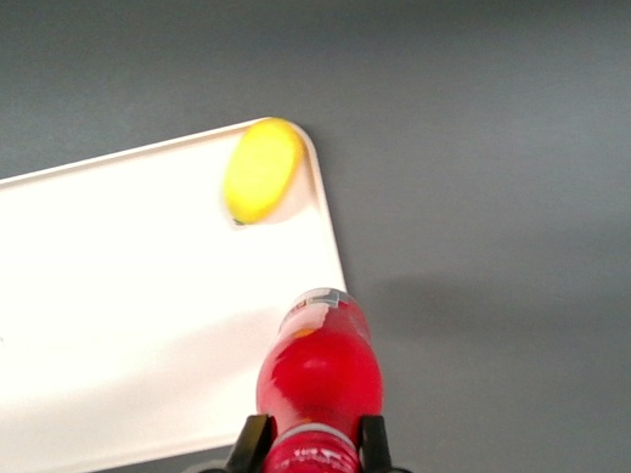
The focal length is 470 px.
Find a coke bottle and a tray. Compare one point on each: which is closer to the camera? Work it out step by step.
Coke bottle: pixel (321, 377), depth ≈ 16.1 cm
Tray: pixel (116, 310), depth ≈ 39.7 cm
Depths: 16.1 < 39.7
Closer to the camera: coke bottle
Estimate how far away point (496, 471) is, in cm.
42.8
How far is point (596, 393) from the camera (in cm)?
41.7
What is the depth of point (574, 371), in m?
0.41
